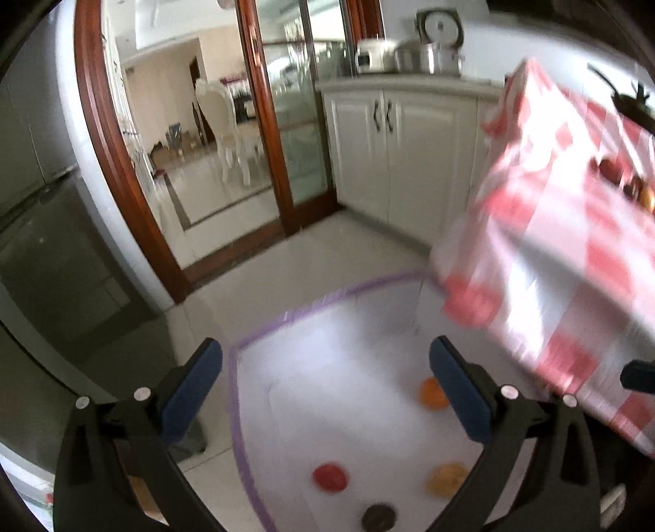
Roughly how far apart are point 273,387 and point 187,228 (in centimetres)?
182.6

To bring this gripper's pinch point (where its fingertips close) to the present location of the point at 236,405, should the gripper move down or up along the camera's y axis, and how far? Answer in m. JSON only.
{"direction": "down", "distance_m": 0.091}

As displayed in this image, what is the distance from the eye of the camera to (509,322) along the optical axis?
0.13 metres

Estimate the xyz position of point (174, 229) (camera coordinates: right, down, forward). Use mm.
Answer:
(-1247, -323, 1773)

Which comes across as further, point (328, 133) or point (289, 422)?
point (328, 133)

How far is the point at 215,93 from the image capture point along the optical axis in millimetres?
1620

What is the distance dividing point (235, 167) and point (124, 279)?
1.79 meters

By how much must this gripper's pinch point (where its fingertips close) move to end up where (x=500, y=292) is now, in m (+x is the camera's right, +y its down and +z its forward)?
(0.119, -0.019, 0.012)

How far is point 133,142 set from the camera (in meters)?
1.46

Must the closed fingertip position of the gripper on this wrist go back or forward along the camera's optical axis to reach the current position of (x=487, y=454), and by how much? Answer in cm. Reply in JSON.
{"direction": "back", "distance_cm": 9.0}

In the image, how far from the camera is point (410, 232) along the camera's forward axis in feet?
3.61

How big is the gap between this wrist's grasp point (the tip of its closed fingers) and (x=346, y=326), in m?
0.18

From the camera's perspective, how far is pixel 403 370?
0.31m

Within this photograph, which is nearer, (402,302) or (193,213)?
(402,302)

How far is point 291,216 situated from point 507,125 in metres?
1.31

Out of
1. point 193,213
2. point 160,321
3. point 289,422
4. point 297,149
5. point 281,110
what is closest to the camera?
point 289,422

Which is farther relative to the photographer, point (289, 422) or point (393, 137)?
point (393, 137)

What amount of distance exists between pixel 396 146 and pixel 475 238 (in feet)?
2.91

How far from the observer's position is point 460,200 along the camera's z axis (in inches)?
31.24

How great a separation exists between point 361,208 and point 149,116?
9.752 feet

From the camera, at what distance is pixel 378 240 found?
1.30 m

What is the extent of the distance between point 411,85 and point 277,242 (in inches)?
41.79

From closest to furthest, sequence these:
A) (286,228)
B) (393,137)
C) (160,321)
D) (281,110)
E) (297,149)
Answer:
(393,137), (160,321), (281,110), (297,149), (286,228)

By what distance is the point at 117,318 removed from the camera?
2.875 ft

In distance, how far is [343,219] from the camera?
1.50 m

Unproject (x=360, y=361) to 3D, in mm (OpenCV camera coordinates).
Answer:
(47, 127, 331)

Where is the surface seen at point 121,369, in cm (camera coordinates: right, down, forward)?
(-96.8, 47.3, 82.3)
